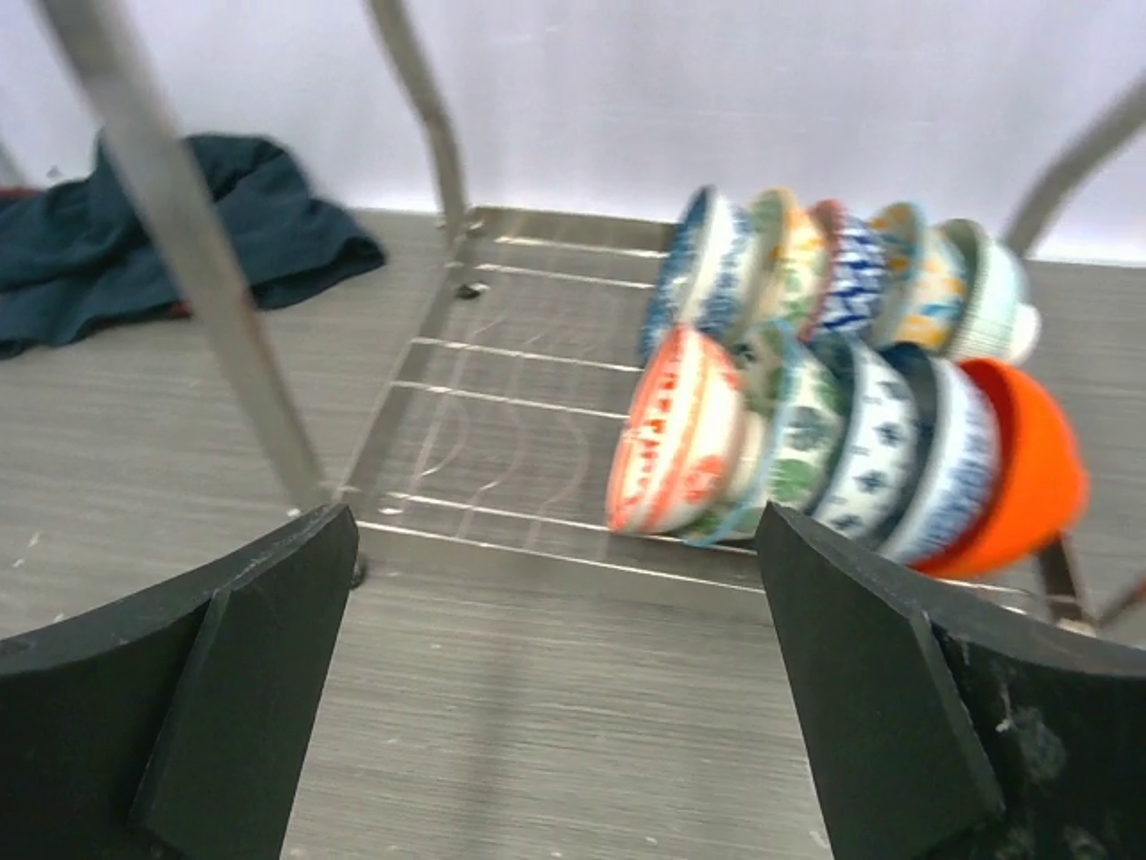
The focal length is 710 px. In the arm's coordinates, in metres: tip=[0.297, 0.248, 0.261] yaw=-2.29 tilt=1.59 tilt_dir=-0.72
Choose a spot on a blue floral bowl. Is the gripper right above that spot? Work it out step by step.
Blue floral bowl: at (957, 448)
Spot straight below the gripper: (586, 813)
Offset right in the picture: about 0.161 m
Offset up in the picture: about 0.106 m
Picture right, in the arm's axes = (cos(yaw), sin(yaw)) = (cos(-2.29), sin(-2.29)) = (-0.659, -0.752)
Picture up, in the arm's axes = (-sin(yaw), cos(yaw)) = (0.752, -0.659)
Move = offset right * picture right + offset up * picture up = 0.161 * (-0.659, -0.752) + 0.106 * (0.752, -0.659) = (-0.026, -0.191) m
Target = tip + move = (0.297, 0.248) + (-0.026, -0.191) = (0.271, 0.057) m
Length of the move = sqrt((-0.026)^2 + (-0.191)^2) = 0.193 m
Lined up (within 0.02 m)? 0.193 >= 0.02, so no
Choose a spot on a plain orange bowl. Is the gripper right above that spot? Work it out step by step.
Plain orange bowl: at (1041, 493)
Spot straight below the gripper: (586, 813)
Offset right in the picture: about 0.197 m
Offset up in the picture: about 0.092 m
Picture right, in the arm's axes = (cos(yaw), sin(yaw)) = (cos(-2.29), sin(-2.29)) = (-0.659, -0.752)
Picture up, in the arm's axes = (-sin(yaw), cos(yaw)) = (0.752, -0.659)
Move = offset right * picture right + offset up * picture up = 0.197 * (-0.659, -0.752) + 0.092 * (0.752, -0.659) = (-0.061, -0.209) m
Target = tip + move = (0.297, 0.248) + (-0.061, -0.209) = (0.236, 0.039) m
Length of the move = sqrt((-0.061)^2 + (-0.209)^2) = 0.218 m
Lined up (within 0.02 m)? 0.218 >= 0.02, so no
